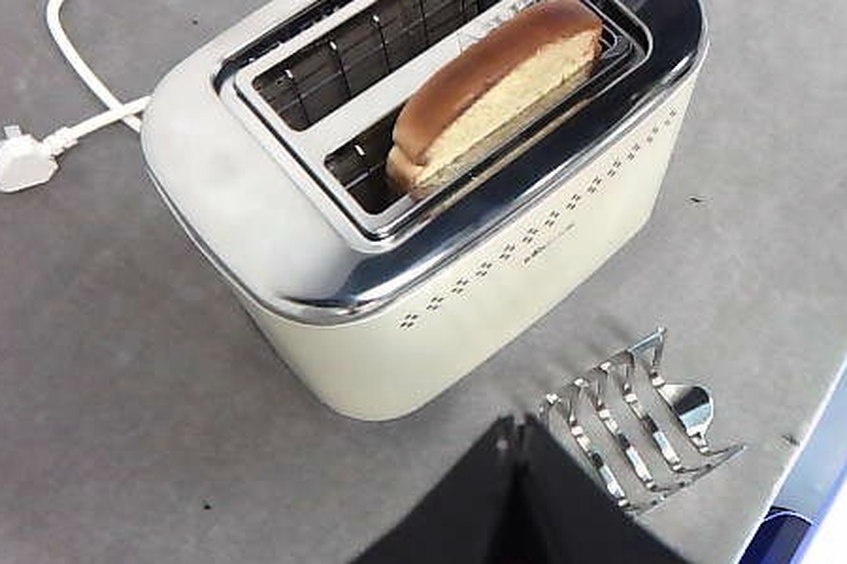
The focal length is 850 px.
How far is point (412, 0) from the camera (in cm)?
41.7
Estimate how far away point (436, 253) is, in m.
0.341
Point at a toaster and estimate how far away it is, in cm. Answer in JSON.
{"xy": [378, 289], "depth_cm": 33.4}
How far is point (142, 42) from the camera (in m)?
0.599
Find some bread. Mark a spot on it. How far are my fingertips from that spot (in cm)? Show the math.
Where the fingertips would meet: at (522, 476), depth ≈ 12.3 cm
Bread: at (542, 53), depth ≈ 34.5 cm
Ahead = object depth - fingertip depth = 34.5 - 12.3 = 22.2 cm
Right of the fingertips ≈ 1.0 cm
Down from the fingertips ≈ -11.7 cm
Straight-line distance = sqrt(ahead^2 + right^2 + down^2) = sqrt(22.2^2 + 1.0^2 + (-11.7)^2) = 25.1 cm
